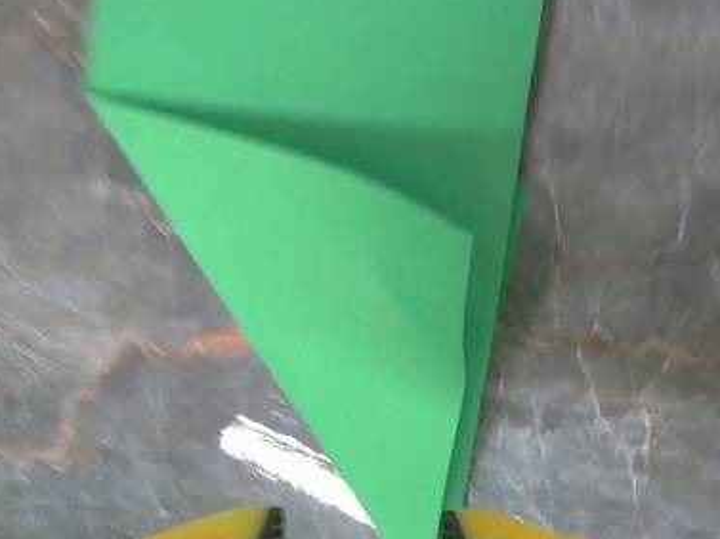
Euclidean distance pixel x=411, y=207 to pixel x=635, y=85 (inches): 2
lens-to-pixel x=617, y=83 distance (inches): 6
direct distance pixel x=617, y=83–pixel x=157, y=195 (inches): 4
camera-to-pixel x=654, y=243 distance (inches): 6
